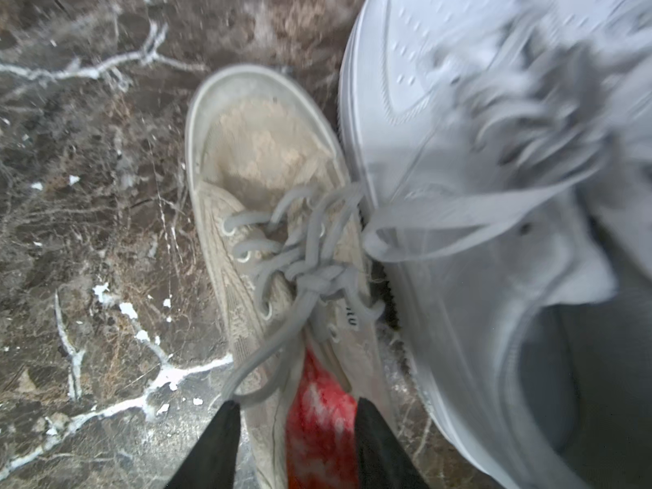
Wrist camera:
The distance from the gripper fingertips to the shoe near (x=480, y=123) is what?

From the fingertips, the distance to the shoe near (x=480, y=123) comes to 121 millimetres.

